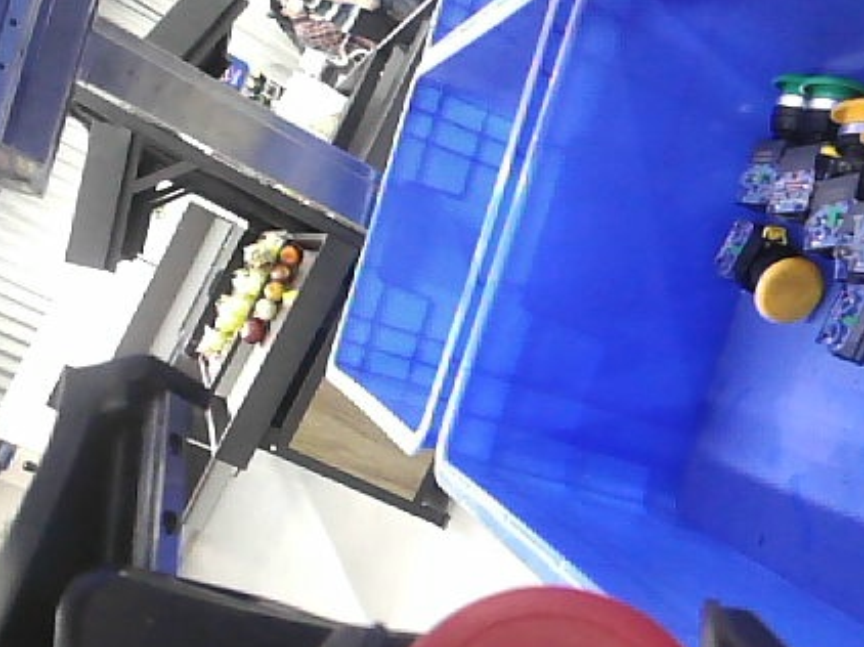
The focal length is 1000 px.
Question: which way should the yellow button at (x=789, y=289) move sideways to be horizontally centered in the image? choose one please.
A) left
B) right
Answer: A

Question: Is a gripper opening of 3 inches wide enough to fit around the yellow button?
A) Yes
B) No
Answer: A

